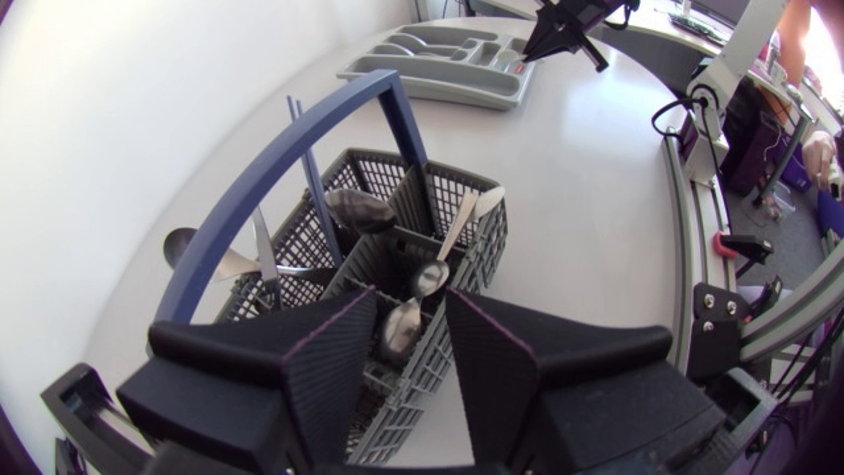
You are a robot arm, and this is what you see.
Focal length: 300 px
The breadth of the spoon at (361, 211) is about 22 mm.
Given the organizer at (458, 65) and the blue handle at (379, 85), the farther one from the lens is the organizer.
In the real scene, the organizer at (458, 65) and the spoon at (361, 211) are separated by 437 mm, point to point.
